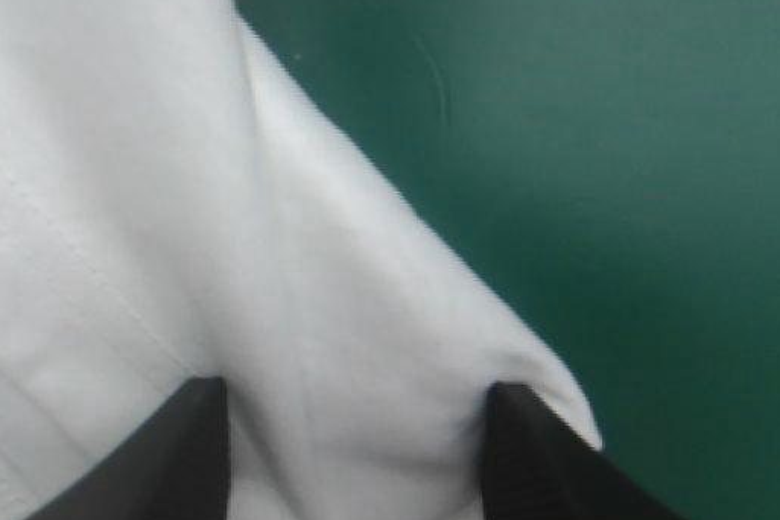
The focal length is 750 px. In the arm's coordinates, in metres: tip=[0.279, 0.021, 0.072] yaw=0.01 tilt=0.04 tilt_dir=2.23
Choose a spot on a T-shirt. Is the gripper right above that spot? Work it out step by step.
T-shirt: pixel (95, 136)
Where the gripper would land: (357, 434)
Gap right in the picture ≈ -0.038 m
Gap up in the picture ≈ 0.048 m
Picture right, in the arm's axes = (cos(yaw), sin(yaw)) = (cos(0.01), sin(0.01)) = (1.000, 0.010)
Picture up, in the arm's axes = (-sin(yaw), cos(yaw)) = (-0.010, 1.000)
Move = gap right × picture right + gap up × picture up = -0.038 × (1.000, 0.010) + 0.048 × (-0.010, 1.000) = (-0.038, 0.048) m
Target = tip + move = (0.279, 0.021) + (-0.038, 0.048) = (0.241, 0.069) m
Distance to move = √((-0.038)² + 0.048²) = 0.061 m
Lined up (within 0.02 m)? 0.061 ≥ 0.02, so no
